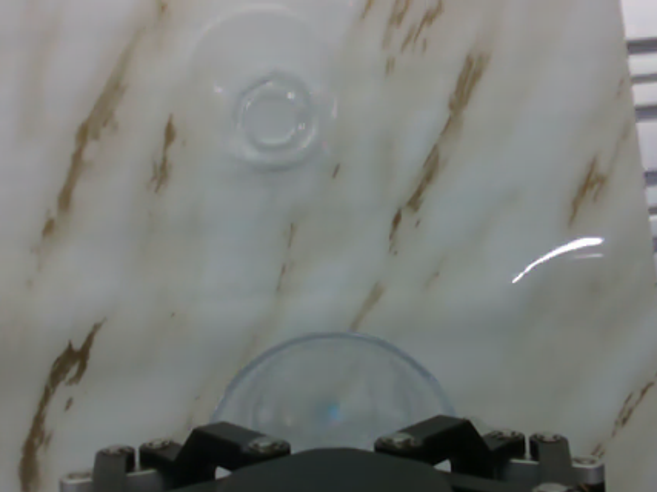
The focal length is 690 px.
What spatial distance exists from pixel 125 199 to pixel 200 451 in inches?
10.72

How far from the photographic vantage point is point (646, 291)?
41.9cm

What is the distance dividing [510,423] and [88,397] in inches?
9.89

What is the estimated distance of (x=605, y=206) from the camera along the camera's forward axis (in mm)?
417

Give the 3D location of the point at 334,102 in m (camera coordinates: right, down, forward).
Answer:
(0.004, -0.086, 0.414)

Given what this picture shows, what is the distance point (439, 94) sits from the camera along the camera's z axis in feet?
1.359

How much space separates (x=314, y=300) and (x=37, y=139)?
0.189 metres

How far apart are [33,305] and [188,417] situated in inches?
4.43

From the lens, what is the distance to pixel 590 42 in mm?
414

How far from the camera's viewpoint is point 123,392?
417mm

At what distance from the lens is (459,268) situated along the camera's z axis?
417mm

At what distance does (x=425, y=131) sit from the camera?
0.415 m

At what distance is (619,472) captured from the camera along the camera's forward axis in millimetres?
421

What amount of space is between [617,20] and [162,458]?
375mm

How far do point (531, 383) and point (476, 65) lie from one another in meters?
0.194

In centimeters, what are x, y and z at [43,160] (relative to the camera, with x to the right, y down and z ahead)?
(-16.7, -5.0, 41.4)

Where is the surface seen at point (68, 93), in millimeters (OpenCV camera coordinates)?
(-153, -90, 413)

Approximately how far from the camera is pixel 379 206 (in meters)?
0.416
